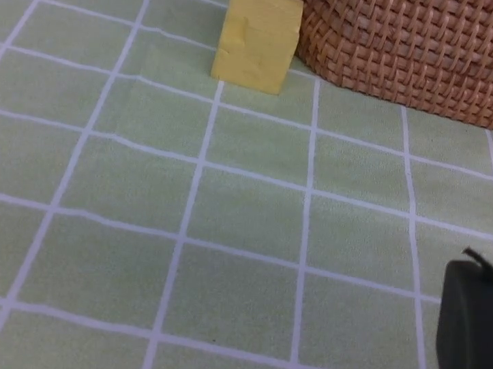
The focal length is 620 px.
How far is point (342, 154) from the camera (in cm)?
27.8
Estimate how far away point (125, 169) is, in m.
0.238
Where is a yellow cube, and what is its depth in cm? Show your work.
Position in the image: (263, 15)
Endpoints: (222, 28), (294, 48)
Span in pixels = √((294 - 222)² + (48 - 28)²) = 75 px
True span ≈ 3.3 cm
Depth = focal length · true span / span in pixels = 620 · 3.3 / 75 = 27.3 cm
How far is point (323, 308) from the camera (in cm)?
22.1
